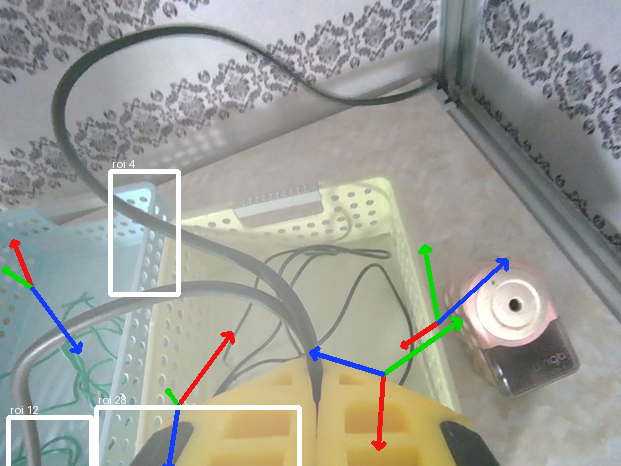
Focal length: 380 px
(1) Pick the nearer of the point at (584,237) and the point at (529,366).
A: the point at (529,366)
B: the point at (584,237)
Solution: A
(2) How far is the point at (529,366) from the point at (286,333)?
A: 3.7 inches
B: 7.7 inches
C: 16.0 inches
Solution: B
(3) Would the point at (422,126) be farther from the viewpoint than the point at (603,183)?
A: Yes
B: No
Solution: A
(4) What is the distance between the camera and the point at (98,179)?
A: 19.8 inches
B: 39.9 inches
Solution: A
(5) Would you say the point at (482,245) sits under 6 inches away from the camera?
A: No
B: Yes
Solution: A
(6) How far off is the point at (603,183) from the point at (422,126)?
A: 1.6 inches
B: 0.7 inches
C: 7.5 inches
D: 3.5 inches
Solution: C
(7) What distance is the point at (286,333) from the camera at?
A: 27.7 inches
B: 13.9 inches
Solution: B
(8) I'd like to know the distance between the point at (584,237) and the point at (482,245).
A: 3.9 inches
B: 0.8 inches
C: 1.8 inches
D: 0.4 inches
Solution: A
